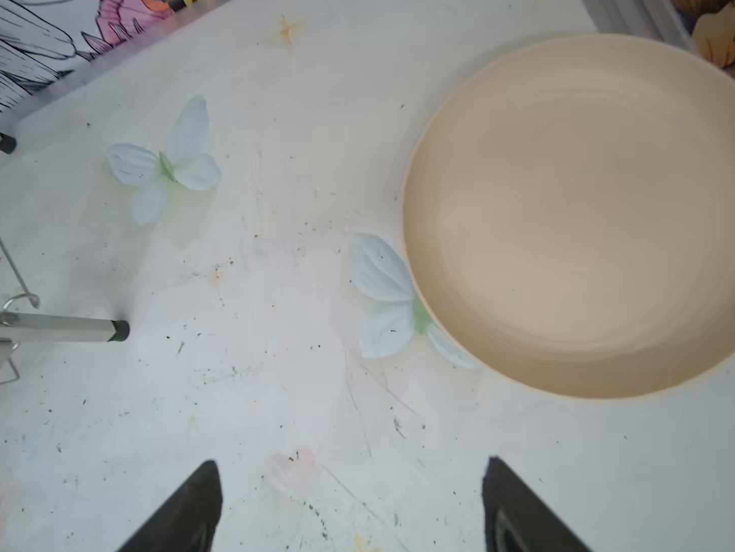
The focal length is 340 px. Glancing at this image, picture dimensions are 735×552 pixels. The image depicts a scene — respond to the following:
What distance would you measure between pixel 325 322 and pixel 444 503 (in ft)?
0.430

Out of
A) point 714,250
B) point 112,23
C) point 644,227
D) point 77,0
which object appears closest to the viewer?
point 714,250

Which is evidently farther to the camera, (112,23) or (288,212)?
(112,23)

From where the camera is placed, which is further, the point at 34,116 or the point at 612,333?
the point at 34,116

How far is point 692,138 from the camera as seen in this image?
7.62 inches

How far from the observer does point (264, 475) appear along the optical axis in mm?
232

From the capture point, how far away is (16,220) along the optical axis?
30.4 centimetres

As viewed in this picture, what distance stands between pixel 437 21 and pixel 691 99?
0.538 feet

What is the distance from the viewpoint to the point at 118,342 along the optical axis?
267 mm

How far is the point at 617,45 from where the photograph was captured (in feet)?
0.666

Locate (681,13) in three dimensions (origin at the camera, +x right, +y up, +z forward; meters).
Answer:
(0.235, 0.185, 0.274)

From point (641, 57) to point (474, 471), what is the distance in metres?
0.243

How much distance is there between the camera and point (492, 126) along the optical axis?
0.240 metres

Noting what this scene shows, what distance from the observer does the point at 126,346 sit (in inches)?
10.43

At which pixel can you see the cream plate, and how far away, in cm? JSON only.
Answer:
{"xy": [599, 215], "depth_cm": 21.9}

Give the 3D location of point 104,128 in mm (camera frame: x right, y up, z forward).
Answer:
(-241, 126, 301)

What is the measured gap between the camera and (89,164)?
0.979 feet

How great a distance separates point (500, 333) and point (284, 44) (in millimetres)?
269
